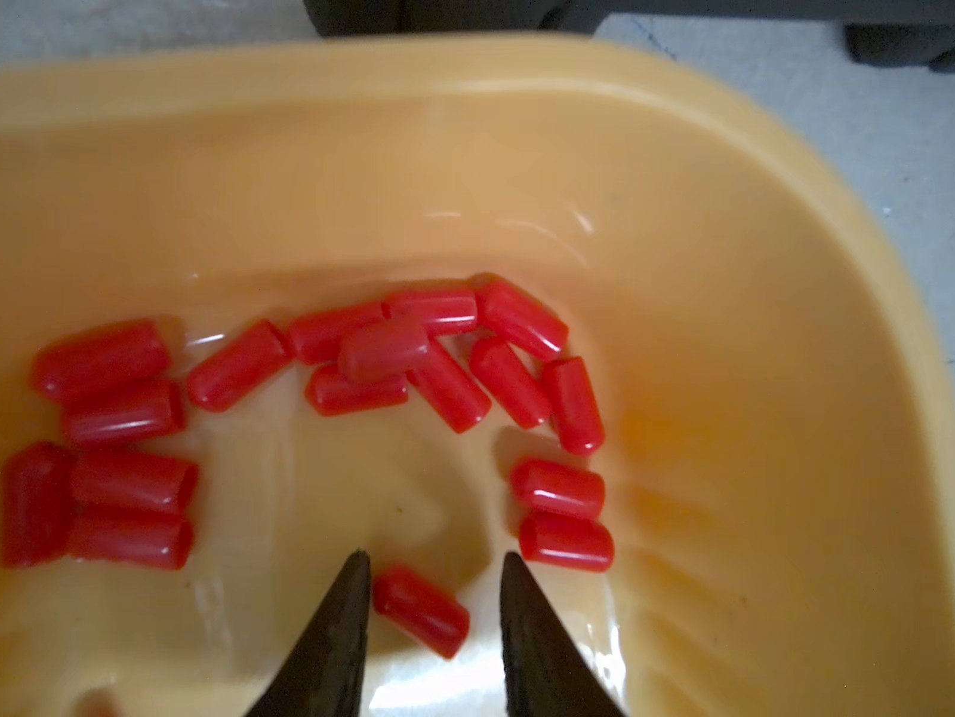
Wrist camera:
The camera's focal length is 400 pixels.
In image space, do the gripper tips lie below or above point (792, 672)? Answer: above
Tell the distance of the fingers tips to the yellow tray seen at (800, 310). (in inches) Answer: 3.3 in
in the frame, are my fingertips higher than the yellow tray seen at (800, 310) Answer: no
